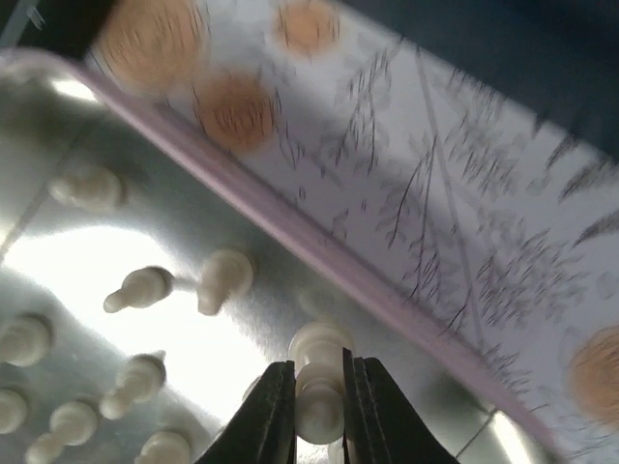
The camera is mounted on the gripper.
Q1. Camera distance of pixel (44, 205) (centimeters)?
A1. roughly 15.1 centimetres

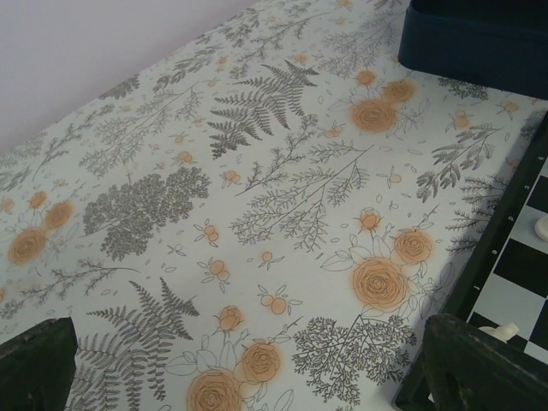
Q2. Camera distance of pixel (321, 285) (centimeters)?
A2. roughly 29.0 centimetres

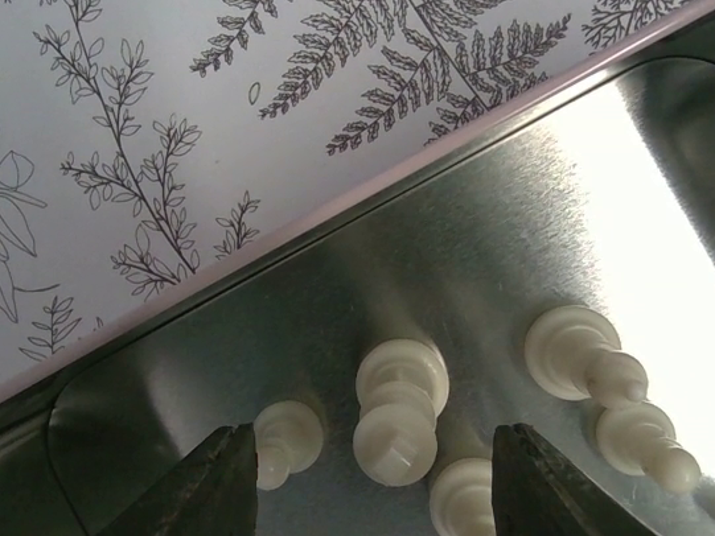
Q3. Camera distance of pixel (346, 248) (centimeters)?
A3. roughly 12.9 centimetres

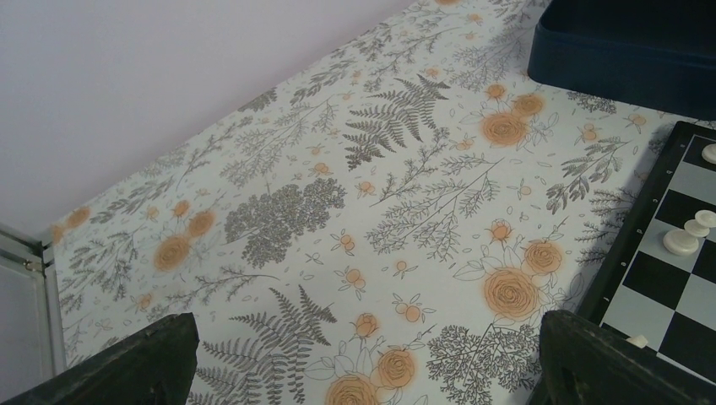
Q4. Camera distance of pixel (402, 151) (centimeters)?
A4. roughly 38.3 centimetres

